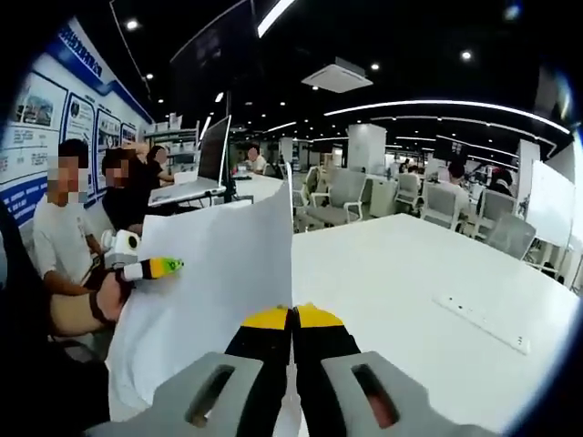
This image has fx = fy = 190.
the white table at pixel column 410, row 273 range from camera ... 15 in
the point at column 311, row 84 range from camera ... 111 in
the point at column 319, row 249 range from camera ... 20 in
